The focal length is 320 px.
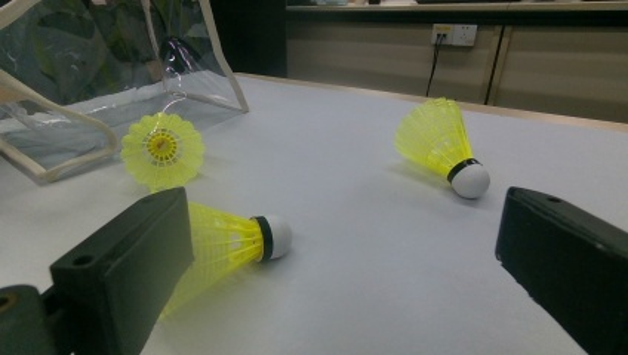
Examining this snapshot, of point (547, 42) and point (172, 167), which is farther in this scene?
point (547, 42)

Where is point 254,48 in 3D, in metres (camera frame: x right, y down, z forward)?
(-0.230, -0.507, 1.248)

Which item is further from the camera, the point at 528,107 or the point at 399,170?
the point at 528,107

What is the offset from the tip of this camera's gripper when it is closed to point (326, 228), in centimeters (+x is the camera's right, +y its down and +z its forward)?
(0.0, 2.7, 11.1)

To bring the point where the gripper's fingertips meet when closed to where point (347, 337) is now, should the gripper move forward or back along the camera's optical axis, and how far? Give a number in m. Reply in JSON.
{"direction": "forward", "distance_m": 0.040}

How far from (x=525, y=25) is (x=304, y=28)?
1.017 m

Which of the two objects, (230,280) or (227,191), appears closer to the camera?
(230,280)

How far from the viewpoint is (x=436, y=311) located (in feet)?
0.533

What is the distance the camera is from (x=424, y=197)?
0.819ft

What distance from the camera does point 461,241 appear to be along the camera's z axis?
0.673ft

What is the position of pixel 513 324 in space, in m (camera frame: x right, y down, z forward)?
(0.096, 0.071, 0.153)

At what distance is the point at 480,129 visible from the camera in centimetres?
36.2

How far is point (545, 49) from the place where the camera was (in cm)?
118.2

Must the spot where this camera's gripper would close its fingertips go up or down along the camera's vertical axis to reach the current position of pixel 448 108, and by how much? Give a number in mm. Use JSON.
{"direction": "up", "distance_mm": 66}

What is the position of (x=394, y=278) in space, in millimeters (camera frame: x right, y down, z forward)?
(46, 57, 182)

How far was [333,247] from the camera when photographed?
20.6 centimetres

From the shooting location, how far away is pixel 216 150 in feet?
1.123

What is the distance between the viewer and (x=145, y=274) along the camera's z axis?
0.067 metres

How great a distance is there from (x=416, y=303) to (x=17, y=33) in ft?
1.132

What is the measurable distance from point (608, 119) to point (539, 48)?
351 mm

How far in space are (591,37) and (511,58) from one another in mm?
235

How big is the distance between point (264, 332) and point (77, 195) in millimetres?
222

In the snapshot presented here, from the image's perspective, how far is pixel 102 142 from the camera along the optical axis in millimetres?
339

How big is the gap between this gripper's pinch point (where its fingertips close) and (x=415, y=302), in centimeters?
9.1

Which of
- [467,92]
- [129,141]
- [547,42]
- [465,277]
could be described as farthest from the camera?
[467,92]

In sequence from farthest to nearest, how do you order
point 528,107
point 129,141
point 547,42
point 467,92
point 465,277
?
point 467,92 > point 528,107 > point 547,42 > point 129,141 > point 465,277

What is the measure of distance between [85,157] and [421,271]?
1.053ft
